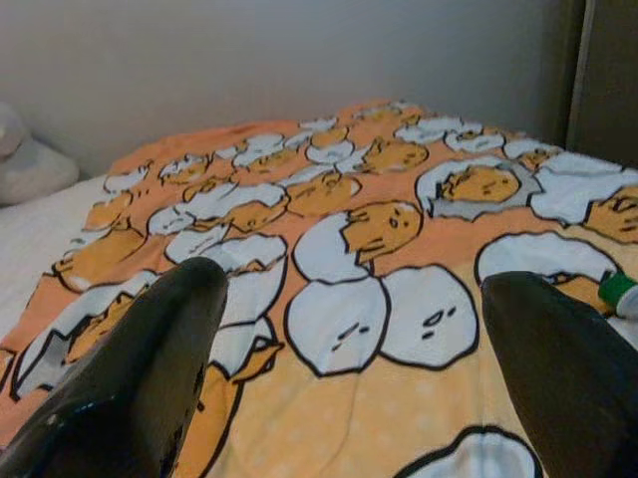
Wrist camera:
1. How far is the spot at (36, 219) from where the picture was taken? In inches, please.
Approx. 33.4 in.
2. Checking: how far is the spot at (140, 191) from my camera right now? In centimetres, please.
Approx. 84.8 cm.
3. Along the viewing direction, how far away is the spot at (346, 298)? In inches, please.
Approx. 16.3 in.
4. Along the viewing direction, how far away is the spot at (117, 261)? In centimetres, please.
Approx. 59.0 cm.
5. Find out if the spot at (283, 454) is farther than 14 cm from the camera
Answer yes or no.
Yes.
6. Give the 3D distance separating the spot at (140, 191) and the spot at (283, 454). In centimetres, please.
Approx. 71.7 cm.
